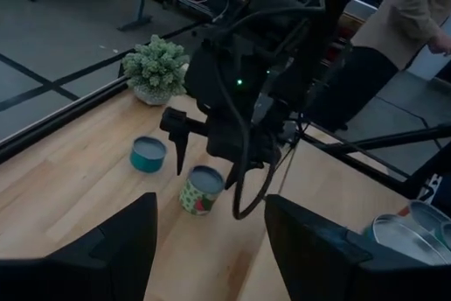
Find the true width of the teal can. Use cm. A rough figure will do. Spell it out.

six centimetres

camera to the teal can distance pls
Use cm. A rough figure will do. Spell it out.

fifty-one centimetres

